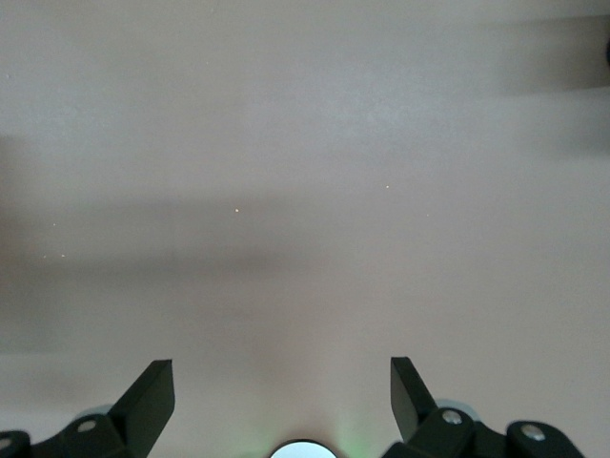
Distance of the surface at 338,200 relative to the surface at 559,65? Measure in cm. Just the number.
Answer:
38.3
The surface at 235,306 is how far from the camera? Measure in cm. Just the number.
Answer:
64.1
Length of the straight line joining the surface at 235,306 and the surface at 228,144? Measure in cm. Just the number.
Answer:
27.4
How far away does the surface at 228,144 sit from the point where this was shot? Measure in cm. Just the number.
Answer:
57.8
